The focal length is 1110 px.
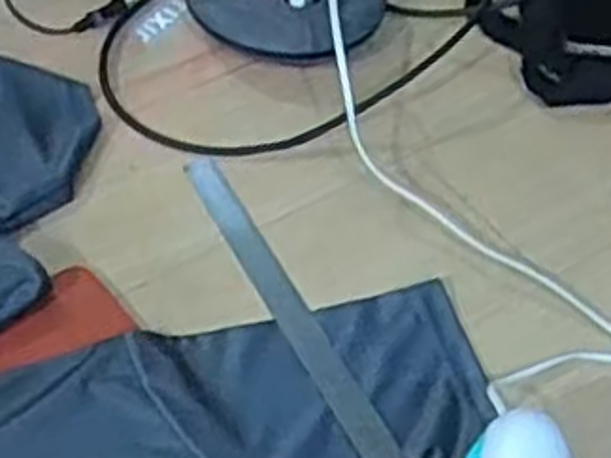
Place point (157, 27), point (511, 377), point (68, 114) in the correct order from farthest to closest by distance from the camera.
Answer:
1. point (157, 27)
2. point (68, 114)
3. point (511, 377)

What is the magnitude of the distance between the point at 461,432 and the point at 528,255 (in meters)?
0.184

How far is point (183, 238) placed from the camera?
0.798m

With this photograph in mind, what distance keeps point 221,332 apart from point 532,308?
219mm

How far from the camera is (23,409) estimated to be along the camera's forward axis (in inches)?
26.67

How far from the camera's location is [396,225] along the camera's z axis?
32.66 inches

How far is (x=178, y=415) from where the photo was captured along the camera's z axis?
692 millimetres

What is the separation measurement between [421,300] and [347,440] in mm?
129

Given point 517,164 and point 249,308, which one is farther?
point 517,164

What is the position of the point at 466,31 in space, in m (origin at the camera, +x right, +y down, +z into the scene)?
(0.136, -0.168, 0.958)

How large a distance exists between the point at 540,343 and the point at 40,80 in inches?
16.96

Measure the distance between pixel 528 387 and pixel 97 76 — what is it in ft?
1.369

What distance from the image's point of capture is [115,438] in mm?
675

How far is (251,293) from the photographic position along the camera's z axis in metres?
0.774

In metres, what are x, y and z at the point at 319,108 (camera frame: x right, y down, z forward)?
(0.011, -0.099, 0.925)

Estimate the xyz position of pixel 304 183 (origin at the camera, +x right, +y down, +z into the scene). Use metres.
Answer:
(-0.001, -0.034, 0.852)

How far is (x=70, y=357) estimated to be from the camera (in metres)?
0.705

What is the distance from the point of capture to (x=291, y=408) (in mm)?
715

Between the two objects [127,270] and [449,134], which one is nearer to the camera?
[127,270]

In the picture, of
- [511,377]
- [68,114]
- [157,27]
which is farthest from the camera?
[157,27]

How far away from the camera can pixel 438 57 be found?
953 mm

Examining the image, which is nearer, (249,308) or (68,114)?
(249,308)

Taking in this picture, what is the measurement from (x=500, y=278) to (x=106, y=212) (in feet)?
0.944
